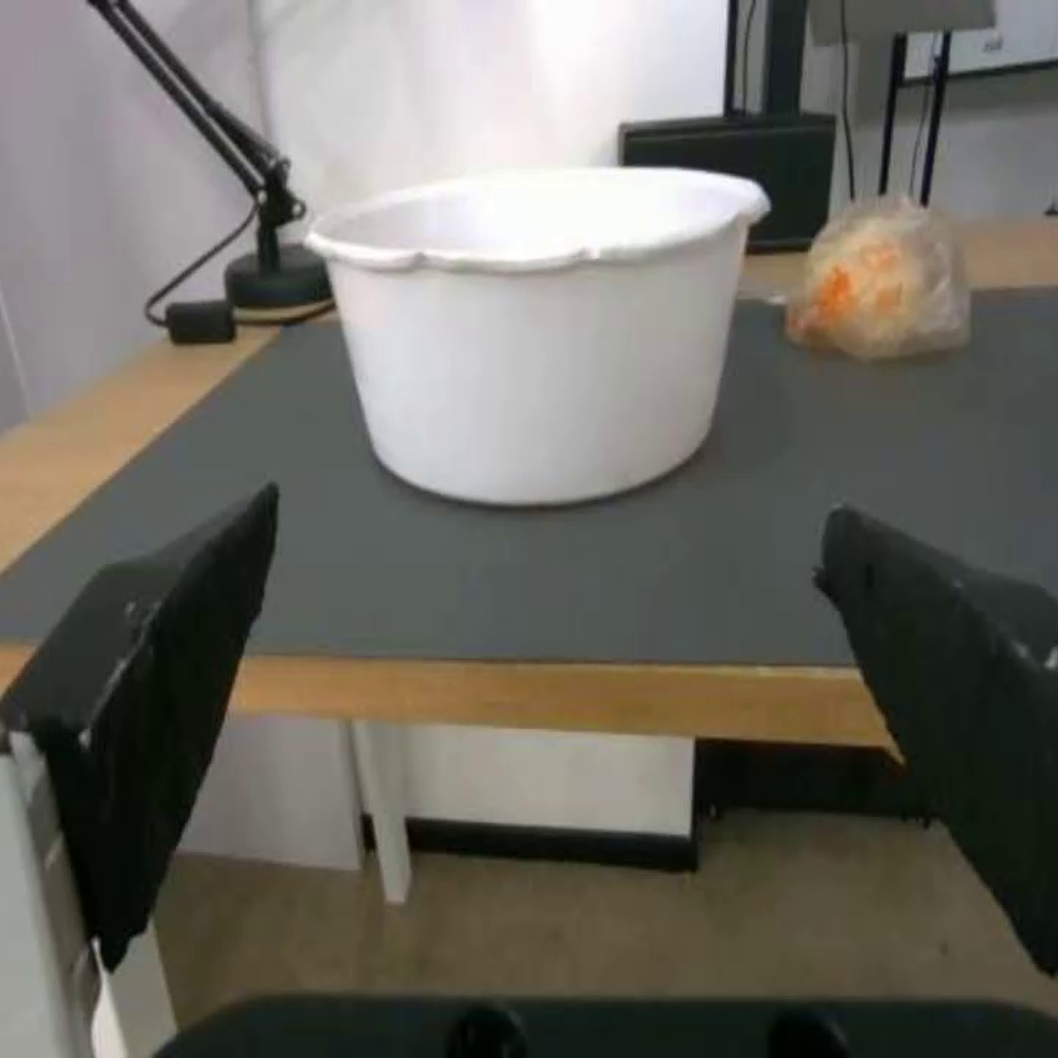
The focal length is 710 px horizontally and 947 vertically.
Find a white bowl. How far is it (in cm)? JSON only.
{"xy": [535, 318], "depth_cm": 28.6}
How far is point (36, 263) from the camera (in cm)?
94.1
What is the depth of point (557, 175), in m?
0.464
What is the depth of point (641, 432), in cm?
32.3
